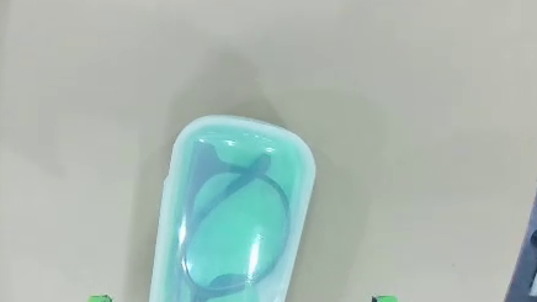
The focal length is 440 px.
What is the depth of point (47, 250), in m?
0.21
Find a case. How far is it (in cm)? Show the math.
Position in the image: (229, 265)
Opposite edges: (154, 261), (286, 293)
Span in pixels = √((286 - 154)² + (293 - 261)²) = 136 px
Actual span ≈ 6.3 cm
Depth = focal length × actual span / span in pixels = 440 × 6.3 / 136 = 20.4 cm
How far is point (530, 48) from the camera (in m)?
0.21
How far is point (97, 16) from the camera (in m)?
0.18
